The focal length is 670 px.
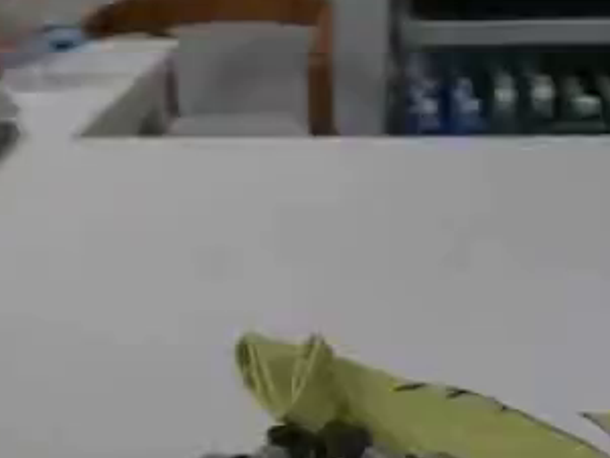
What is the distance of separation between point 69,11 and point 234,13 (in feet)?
2.03

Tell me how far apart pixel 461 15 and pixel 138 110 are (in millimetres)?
671

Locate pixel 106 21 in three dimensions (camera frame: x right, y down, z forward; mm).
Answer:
(-430, -447, 1454)

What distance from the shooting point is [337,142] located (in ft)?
1.97

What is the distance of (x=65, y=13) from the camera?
1903 millimetres

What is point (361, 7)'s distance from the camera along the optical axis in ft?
5.83

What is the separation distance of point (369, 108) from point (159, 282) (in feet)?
5.08

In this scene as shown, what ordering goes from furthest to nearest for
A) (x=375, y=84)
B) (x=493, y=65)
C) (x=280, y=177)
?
(x=375, y=84), (x=493, y=65), (x=280, y=177)

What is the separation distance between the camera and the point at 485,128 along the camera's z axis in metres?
1.32

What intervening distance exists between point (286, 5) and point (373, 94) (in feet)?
1.46

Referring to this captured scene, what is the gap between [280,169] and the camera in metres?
0.55

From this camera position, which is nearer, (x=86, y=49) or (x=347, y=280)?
(x=347, y=280)

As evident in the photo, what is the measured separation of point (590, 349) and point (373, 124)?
1607 millimetres

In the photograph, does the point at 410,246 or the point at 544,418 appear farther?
the point at 410,246

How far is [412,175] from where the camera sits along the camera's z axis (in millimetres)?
533

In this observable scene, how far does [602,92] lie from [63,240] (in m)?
1.19

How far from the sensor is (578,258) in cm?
41.7

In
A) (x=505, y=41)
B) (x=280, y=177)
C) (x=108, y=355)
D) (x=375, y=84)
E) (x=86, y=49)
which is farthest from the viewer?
(x=375, y=84)

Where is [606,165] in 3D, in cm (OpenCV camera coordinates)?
(23.4, -4.9, 53.1)

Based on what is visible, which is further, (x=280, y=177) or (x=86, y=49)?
(x=86, y=49)

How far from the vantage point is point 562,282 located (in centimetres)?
39.6

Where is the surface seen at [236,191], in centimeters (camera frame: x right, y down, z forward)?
(-5.4, -2.9, 52.3)

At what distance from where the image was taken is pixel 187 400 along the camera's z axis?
0.32 meters
